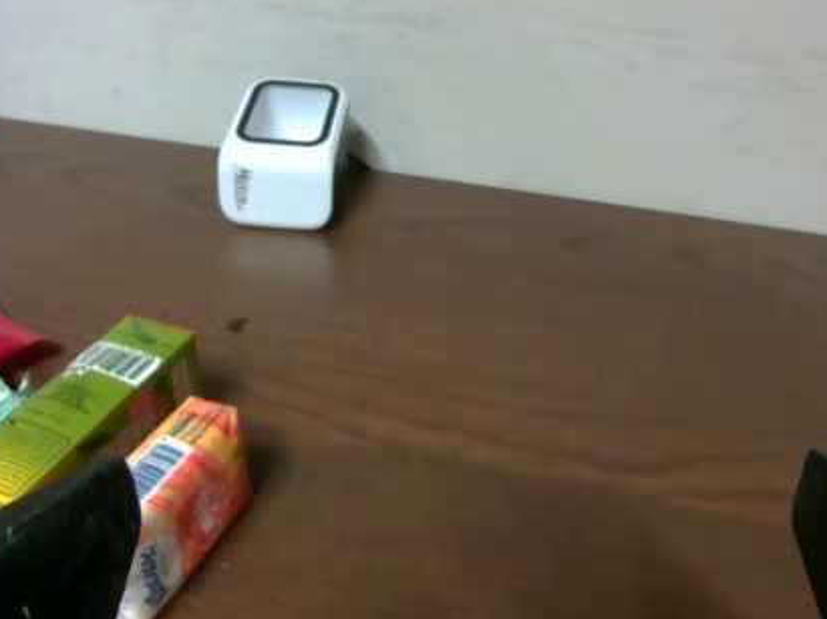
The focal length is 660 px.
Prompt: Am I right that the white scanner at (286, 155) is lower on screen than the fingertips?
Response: No.

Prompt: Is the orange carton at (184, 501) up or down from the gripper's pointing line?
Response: down

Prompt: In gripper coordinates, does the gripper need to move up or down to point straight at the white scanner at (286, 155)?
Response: down

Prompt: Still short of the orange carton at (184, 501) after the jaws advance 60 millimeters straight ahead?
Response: Yes.

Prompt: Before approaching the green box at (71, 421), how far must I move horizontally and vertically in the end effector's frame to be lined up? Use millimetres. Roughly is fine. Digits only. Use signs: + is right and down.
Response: [-146, 81]

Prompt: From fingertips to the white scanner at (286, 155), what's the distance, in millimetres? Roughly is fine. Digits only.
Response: 428

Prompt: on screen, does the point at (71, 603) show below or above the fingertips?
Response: Below.

